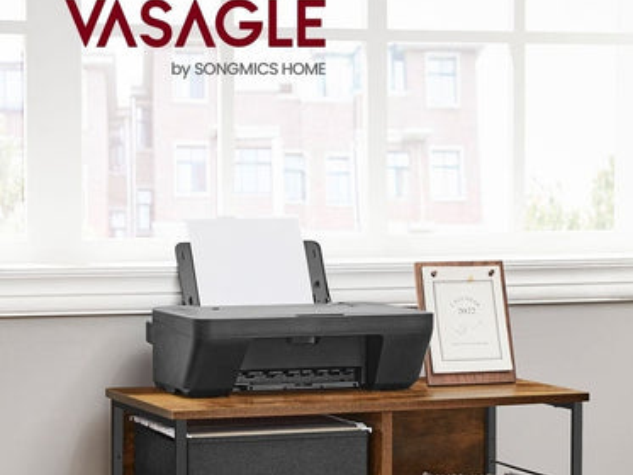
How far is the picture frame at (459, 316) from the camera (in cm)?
520.6
